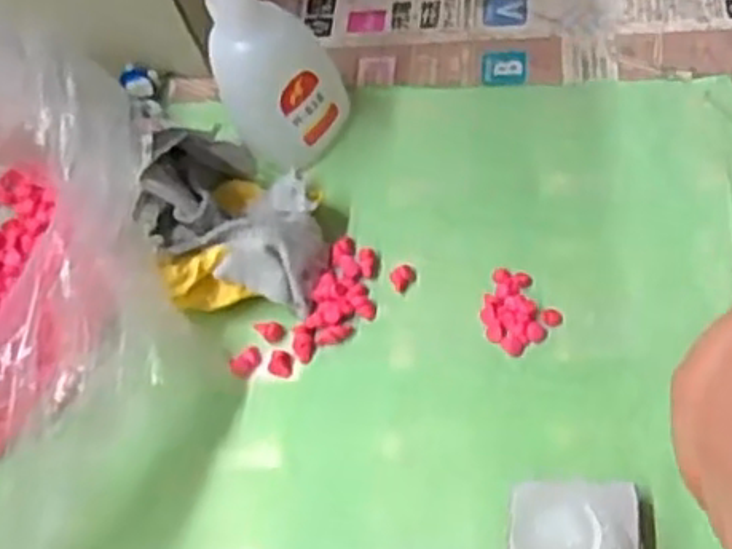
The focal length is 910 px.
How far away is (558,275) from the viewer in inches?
12.83

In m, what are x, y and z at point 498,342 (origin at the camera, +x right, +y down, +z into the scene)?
(0.047, 0.023, 0.315)

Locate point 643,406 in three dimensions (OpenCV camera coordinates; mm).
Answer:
(91, 43, 287)

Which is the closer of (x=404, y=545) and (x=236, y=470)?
(x=404, y=545)

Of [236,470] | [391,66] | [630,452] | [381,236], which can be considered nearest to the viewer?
[630,452]

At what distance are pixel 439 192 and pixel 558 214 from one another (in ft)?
0.159

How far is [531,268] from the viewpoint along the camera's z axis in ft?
1.080

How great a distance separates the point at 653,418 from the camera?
0.931ft

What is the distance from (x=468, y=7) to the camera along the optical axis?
1.337 ft

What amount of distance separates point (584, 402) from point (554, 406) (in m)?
0.010

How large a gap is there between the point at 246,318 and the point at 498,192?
0.103m

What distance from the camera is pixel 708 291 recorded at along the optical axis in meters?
0.307

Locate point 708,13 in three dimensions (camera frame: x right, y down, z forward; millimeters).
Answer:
(150, -115, 374)

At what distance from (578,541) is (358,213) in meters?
0.166

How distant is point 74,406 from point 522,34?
23.0 centimetres

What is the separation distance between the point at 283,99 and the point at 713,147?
166mm

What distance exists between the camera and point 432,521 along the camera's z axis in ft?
0.941

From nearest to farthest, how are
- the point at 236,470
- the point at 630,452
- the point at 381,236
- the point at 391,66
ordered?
1. the point at 630,452
2. the point at 236,470
3. the point at 381,236
4. the point at 391,66

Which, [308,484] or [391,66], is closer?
[308,484]

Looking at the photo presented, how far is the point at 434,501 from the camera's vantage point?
289 millimetres

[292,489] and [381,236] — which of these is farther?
[381,236]

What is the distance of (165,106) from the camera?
1.341ft

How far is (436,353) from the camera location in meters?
0.319
